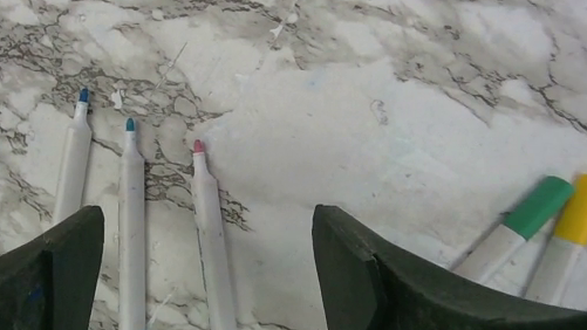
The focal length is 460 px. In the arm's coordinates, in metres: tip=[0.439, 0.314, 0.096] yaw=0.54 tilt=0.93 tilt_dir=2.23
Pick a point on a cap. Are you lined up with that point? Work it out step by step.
Cap: at (551, 193)
Going straight down, the gripper lands at: (237, 201)
Offset right in the image: about 0.138 m
Offset up in the image: about 0.005 m
Image right, in the arm's axes = (cos(yaw), sin(yaw)) = (cos(0.54), sin(0.54)) = (0.858, 0.514)
Image up, in the arm's axes = (-sin(yaw), cos(yaw)) = (-0.514, 0.858)
Move = offset right * image right + offset up * image up = 0.138 * (0.858, 0.514) + 0.005 * (-0.514, 0.858) = (0.116, 0.075) m
Target = tip + move = (0.439, 0.314) + (0.116, 0.075) = (0.555, 0.389) m
Distance to move = sqrt(0.116^2 + 0.075^2) = 0.138 m
Lined up (within 0.02 m)? 0.138 >= 0.02, so no
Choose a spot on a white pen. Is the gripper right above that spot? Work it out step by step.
White pen: at (220, 301)
Going straight down, the gripper lands at: (237, 201)
Offset right in the image: about -0.008 m
Offset up in the image: about -0.046 m
Image right, in the arm's axes = (cos(yaw), sin(yaw)) = (cos(0.54), sin(0.54)) = (0.858, 0.514)
Image up, in the arm's axes = (-sin(yaw), cos(yaw)) = (-0.514, 0.858)
Move = offset right * image right + offset up * image up = -0.008 * (0.858, 0.514) + (-0.046) * (-0.514, 0.858) = (0.017, -0.044) m
Target = tip + move = (0.439, 0.314) + (0.017, -0.044) = (0.456, 0.270) m
Distance to move = sqrt(0.017^2 + (-0.044)^2) = 0.047 m
Lined up (within 0.02 m)? 0.047 >= 0.02, so no
